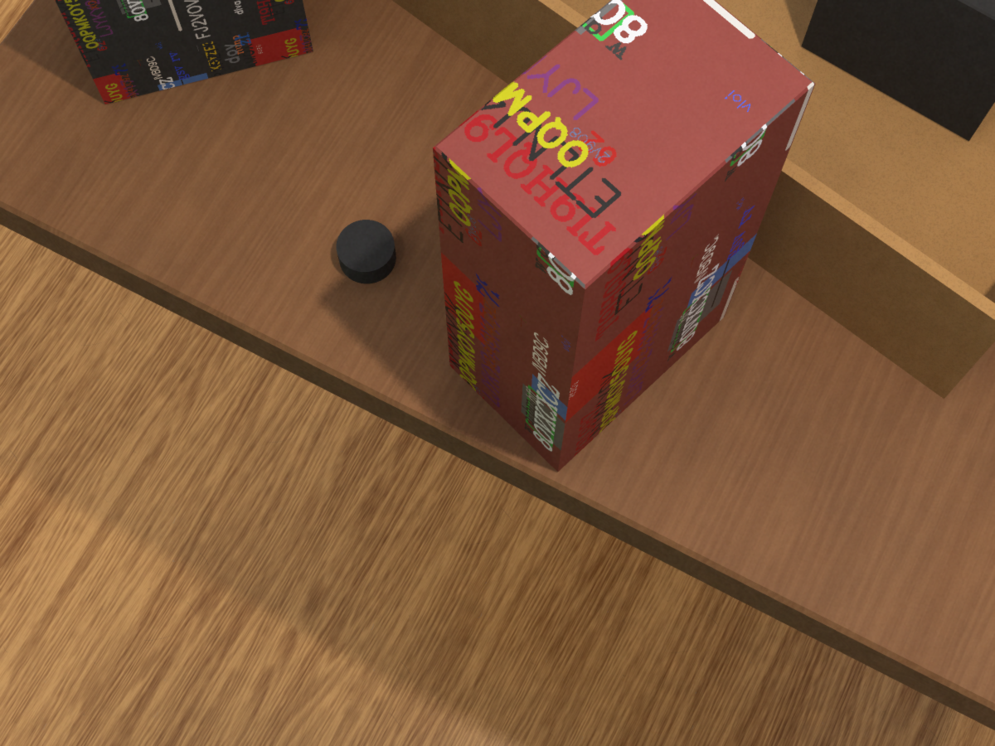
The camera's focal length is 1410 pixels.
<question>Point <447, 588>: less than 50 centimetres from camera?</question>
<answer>No</answer>
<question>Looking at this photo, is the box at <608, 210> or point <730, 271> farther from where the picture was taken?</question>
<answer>point <730, 271></answer>
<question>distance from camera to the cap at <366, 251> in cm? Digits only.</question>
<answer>58.4</answer>
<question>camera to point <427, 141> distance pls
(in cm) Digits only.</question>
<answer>61.6</answer>
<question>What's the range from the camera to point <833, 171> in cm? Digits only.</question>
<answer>60.8</answer>
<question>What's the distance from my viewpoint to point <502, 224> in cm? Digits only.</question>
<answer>41.1</answer>
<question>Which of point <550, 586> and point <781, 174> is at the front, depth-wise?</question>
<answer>point <781, 174></answer>
